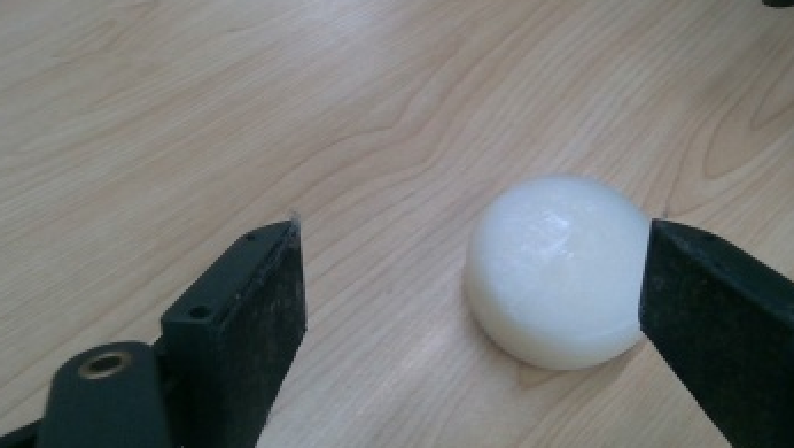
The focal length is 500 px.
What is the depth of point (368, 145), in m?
0.227
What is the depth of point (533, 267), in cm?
15.7
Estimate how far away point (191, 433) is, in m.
0.069
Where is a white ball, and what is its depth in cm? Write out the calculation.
Location: (556, 253)
Edge pixels: (546, 366), (564, 176)
Apparent size = √((564 − 546)² + (366 − 176)²) = 191 px
Physical size ≈ 6.5 cm
Distance = focal length × physical size ÷ apparent size = 500 × 6.5 ÷ 191 = 17.0 cm
